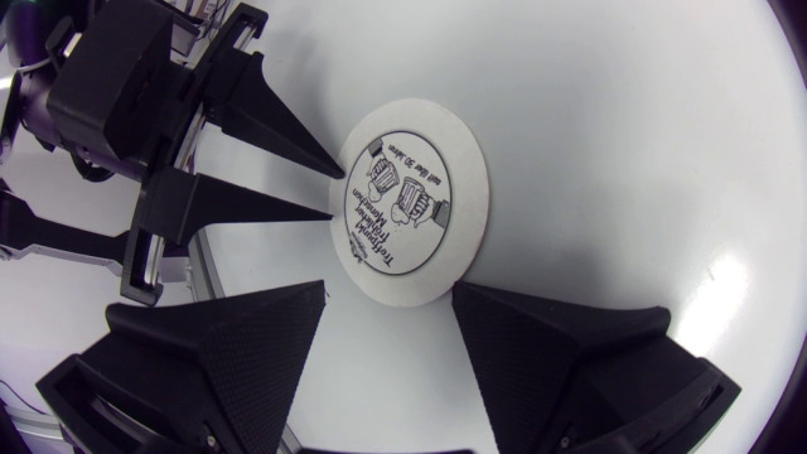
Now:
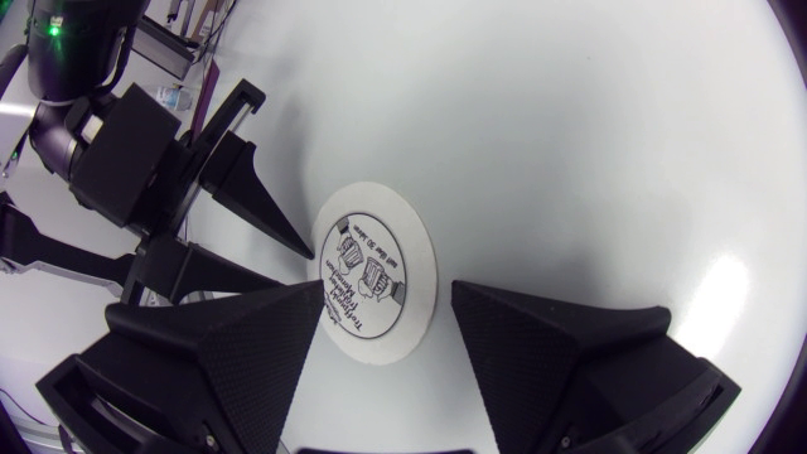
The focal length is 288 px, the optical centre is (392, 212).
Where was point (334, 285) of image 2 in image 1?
[361, 216]
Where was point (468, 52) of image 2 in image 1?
out of view
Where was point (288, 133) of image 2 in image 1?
[304, 70]
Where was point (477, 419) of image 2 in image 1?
hidden
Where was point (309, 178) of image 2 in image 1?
[329, 110]
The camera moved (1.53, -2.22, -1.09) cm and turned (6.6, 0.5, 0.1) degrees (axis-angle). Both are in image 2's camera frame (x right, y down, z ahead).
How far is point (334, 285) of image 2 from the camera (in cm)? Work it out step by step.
Same point in image 1: (361, 216)
Lens distortion: small
Corrected for the turn = (361, 216) rotated by (-6.6, -0.5, -0.1) degrees = (358, 249)
Disparity in y = 249 − 285 = -36 px
Pixels from centre = 249 − 212 = 37 px
Depth = (focal length × move down − pixels from centre × move ahead) ÷ disparity = (288 × (-2.22) − 37 × (-1.09)) ÷ (-36) = (-639.36 − (-40.33)) ÷ (-36) = -599.03 ÷ (-36) = 16.6 cm
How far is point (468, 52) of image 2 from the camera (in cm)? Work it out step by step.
Same point in image 1: out of view, so can't triangulate
Estimated depth ≈ 11.6 cm
